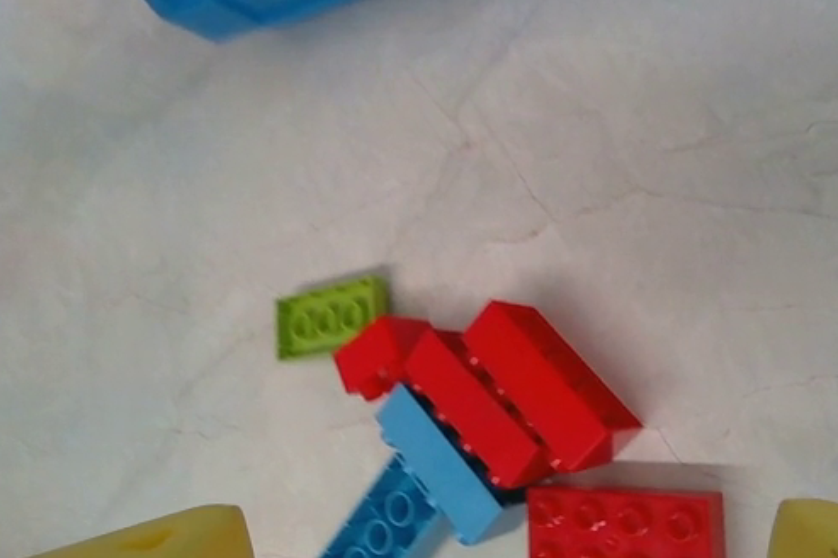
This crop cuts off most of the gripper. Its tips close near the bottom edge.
alignment offset from the gripper's centerline to the red studded plastic brick at pixel column 624, row 541 (millimeters)	right: 39, down: 95
side offset from the fingertips to the red lego at pixel column 461, row 392 (millimeters)	left: 15
jaw tips to the red lego at pixel column 461, row 392 forward along the tool axis (millimeters)	130
distance, fingertips to the lime green brick at pixel column 322, row 320 (millimeters)	235
the red studded plastic brick at pixel column 624, row 541 along-axis offset from fingertips (millimeters)	87
